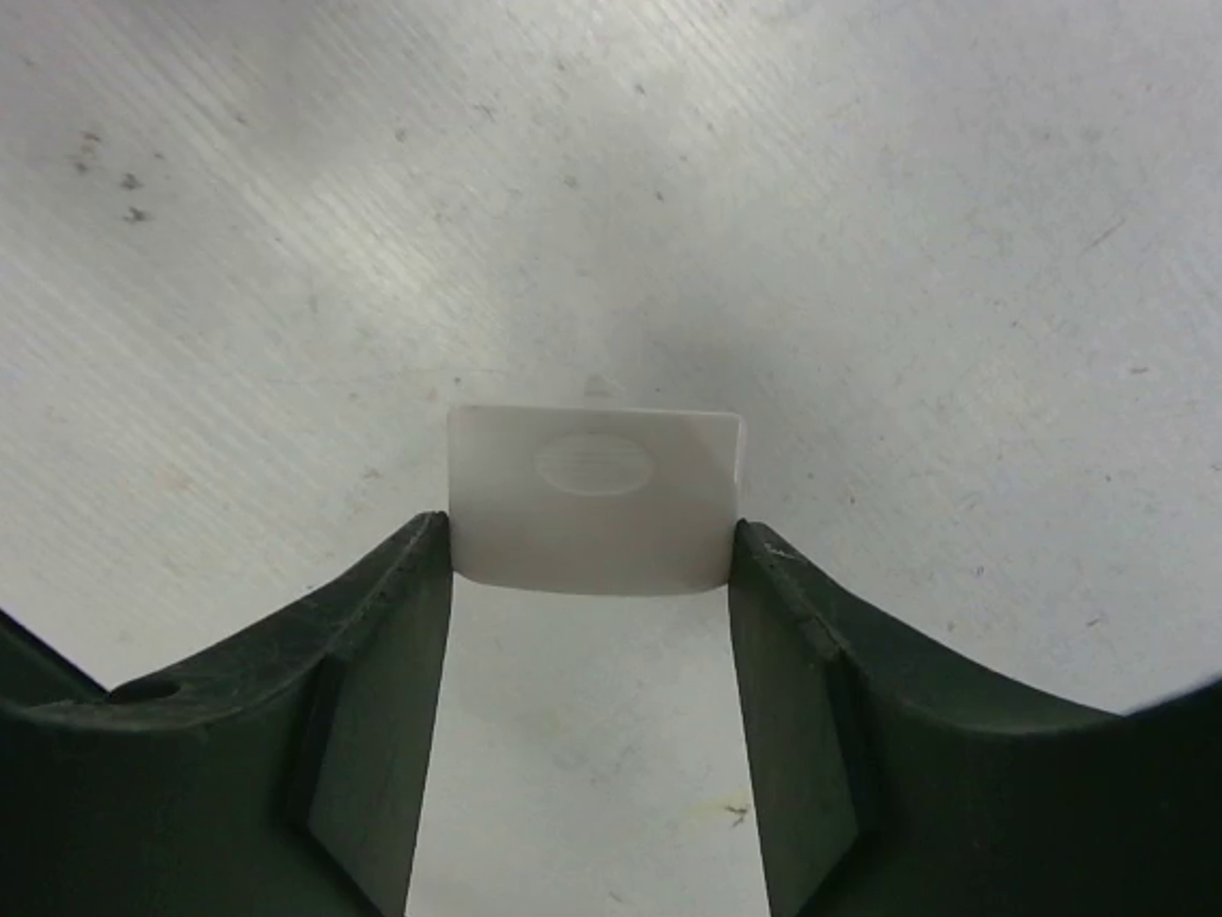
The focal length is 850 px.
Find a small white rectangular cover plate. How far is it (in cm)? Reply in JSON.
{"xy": [598, 497], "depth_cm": 15.0}
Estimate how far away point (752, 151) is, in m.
0.191
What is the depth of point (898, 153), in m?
0.191
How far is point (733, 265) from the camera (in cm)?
20.0
